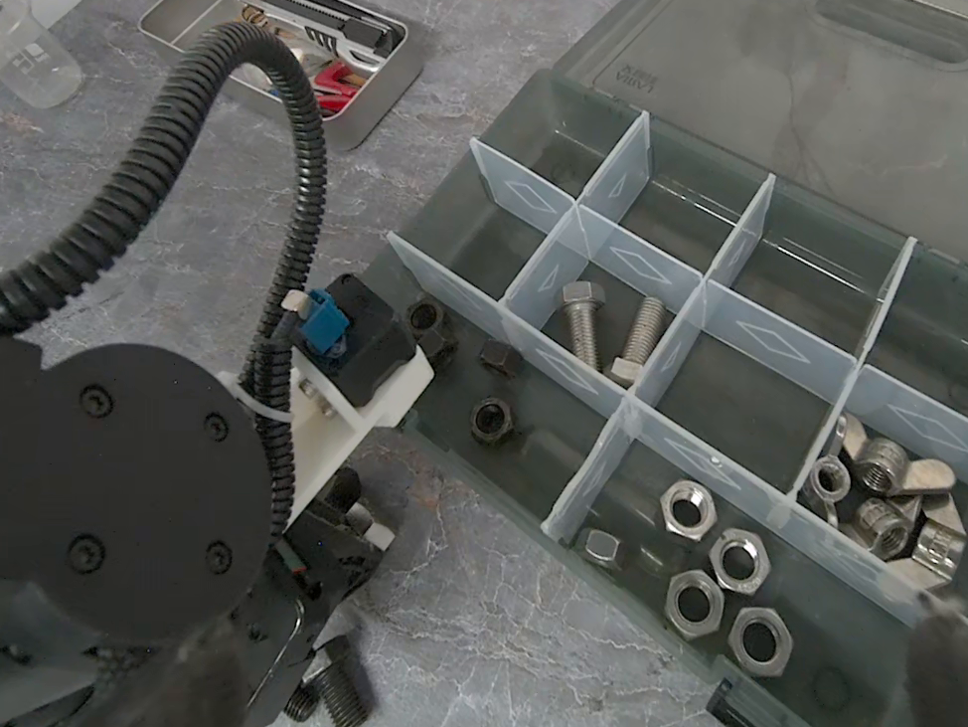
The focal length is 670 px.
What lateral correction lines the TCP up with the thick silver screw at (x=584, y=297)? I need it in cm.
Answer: About 0.9 centimeters right, I think.
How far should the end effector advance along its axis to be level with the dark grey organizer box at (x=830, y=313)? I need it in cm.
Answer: 24.1 centimeters along the approach axis.
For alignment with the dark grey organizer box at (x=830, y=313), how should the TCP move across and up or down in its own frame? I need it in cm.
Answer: Go 13.5 centimeters right and 8.2 centimeters down.
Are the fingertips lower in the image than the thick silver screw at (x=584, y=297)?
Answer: Yep.
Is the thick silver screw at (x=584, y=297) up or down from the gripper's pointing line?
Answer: Shift down.
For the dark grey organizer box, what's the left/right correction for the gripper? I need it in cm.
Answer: 13.5 centimeters right, more or less.
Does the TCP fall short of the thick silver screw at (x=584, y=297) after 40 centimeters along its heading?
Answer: Nope
